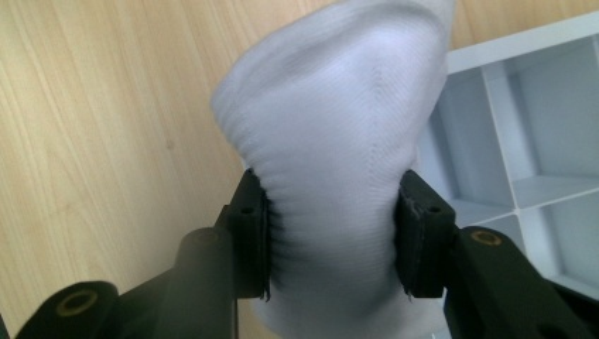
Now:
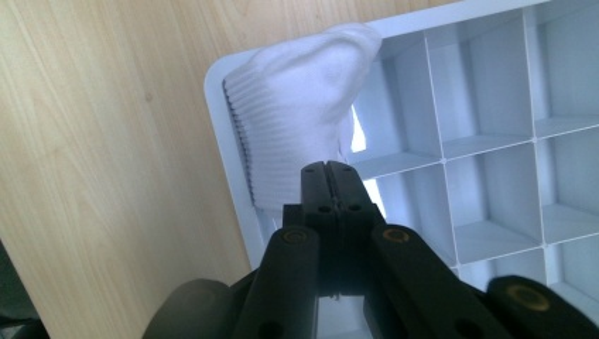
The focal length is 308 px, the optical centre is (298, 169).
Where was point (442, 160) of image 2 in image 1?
[516, 210]
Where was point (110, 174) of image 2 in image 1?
[126, 231]
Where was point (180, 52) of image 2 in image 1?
[205, 96]
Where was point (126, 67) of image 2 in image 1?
[147, 113]
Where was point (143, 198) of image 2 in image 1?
[161, 257]
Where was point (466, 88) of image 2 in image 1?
[520, 123]
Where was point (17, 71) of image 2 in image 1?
[33, 122]
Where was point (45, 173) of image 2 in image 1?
[54, 231]
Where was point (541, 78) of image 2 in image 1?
out of view
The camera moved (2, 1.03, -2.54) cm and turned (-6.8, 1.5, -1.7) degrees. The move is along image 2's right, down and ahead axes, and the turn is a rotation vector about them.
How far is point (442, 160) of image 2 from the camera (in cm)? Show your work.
In image 1: (516, 210)
Lens distortion: small
Corrected for the turn = (516, 210) rotated by (6.8, -1.5, 1.7) degrees = (501, 179)
Parallax in x = 501 − 442 = 59 px
Pixels from centre = 501 − 298 = 203 px
Depth = (focal length × move right − pixels from centre × move ahead) / parallax = (308 × 2 − 203 × (-2.54)) / 59 = (616 − (-515.62)) / 59 = 1131.62 / 59 = 19.2 cm
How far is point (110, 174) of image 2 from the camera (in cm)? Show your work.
In image 1: (126, 231)
Lens distortion: small
Corrected for the turn = (126, 231) rotated by (6.8, -1.5, 1.7) degrees = (117, 189)
Parallax in y = 189 − 174 = 15 px
Pixels from centre = 189 − 169 = 20 px
Depth = (focal length × move down − pixels from centre × move ahead) / parallax = (308 × 1.03 − 20 × (-2.54)) / 15 = (317.24 − (-50.8)) / 15 = 368.04 / 15 = 24.5 cm
